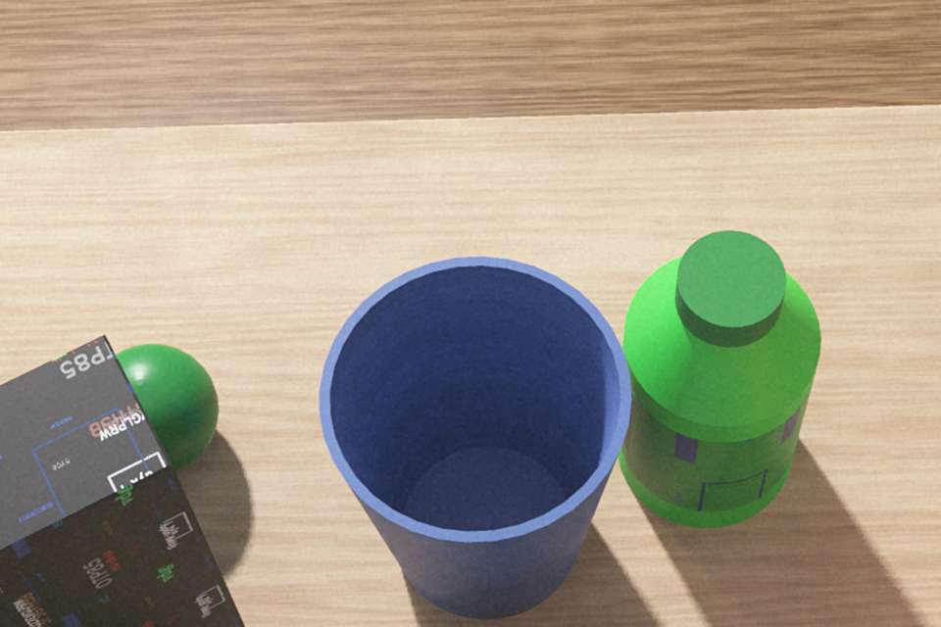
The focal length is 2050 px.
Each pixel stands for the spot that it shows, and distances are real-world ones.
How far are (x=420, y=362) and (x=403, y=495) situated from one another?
0.059m

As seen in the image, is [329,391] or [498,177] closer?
[329,391]

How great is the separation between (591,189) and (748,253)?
0.155m

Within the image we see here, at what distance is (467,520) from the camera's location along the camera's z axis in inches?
25.89

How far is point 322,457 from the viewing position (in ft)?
2.210

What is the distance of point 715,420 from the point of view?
22.91 inches

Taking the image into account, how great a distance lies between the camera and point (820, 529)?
25.82 inches

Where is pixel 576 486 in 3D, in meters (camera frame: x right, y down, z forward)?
(0.033, 0.054, 0.641)

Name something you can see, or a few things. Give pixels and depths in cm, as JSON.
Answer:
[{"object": "bottle", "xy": [717, 380], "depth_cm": 57.5}]

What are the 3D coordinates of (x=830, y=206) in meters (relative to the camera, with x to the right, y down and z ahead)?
(0.125, -0.037, 0.708)

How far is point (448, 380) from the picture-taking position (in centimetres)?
63.1

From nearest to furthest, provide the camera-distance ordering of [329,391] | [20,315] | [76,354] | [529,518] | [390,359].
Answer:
[76,354] → [329,391] → [390,359] → [529,518] → [20,315]

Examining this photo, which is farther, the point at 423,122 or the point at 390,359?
the point at 423,122

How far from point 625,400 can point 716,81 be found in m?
1.059

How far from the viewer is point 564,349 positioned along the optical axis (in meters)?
0.600

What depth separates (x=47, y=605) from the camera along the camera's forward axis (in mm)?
520

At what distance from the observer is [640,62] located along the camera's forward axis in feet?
5.251
